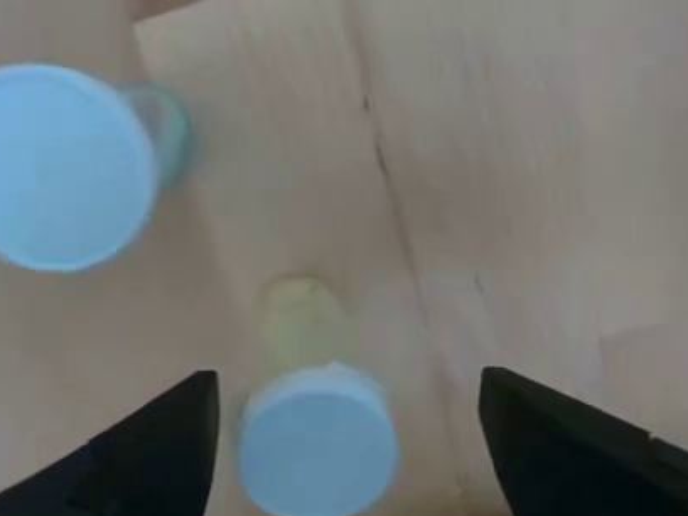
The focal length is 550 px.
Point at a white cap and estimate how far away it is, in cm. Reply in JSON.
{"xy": [48, 171], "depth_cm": 6.6}
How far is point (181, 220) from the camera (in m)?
0.133
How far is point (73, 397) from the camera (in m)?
0.150
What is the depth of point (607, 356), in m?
0.154
